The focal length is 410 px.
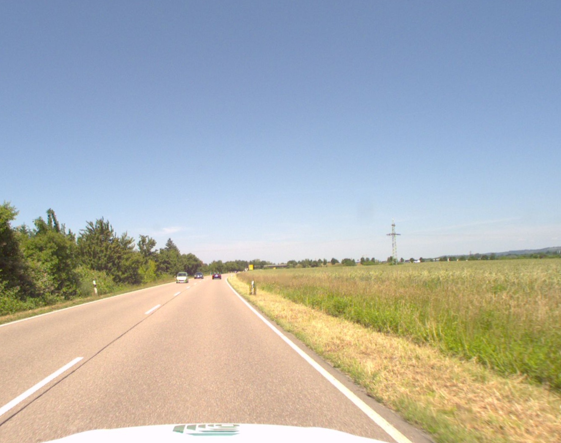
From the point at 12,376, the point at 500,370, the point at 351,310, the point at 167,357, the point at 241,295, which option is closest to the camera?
the point at 12,376

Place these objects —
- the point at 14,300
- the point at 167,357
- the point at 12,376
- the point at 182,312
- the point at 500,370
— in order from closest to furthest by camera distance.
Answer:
1. the point at 12,376
2. the point at 500,370
3. the point at 167,357
4. the point at 182,312
5. the point at 14,300

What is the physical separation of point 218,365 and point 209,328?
4336 mm

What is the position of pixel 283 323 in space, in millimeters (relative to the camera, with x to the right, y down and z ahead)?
(17, 2762, 11172)

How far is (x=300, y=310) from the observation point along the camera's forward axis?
15621 millimetres

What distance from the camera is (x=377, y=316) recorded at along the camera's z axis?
10.7m

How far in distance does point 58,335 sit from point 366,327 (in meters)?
7.81

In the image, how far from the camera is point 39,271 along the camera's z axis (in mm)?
20807

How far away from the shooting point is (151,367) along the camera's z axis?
6072 mm

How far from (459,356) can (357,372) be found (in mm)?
2155

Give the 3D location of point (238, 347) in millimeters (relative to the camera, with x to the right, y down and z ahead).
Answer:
(-862, 2495, 8013)

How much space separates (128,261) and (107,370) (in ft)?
151

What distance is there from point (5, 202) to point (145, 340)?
45.6 ft

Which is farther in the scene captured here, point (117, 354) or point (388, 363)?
point (117, 354)

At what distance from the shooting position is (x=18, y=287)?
17340 millimetres

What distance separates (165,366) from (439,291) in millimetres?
8026

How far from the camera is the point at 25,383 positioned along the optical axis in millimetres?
4902

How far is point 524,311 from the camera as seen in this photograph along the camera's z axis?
764 cm

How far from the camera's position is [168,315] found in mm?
13676

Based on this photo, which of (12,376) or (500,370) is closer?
(12,376)

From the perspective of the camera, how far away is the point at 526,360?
6023 millimetres

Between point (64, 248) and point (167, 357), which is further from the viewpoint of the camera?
point (64, 248)

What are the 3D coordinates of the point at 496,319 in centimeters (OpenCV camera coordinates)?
(345, 164, 743)
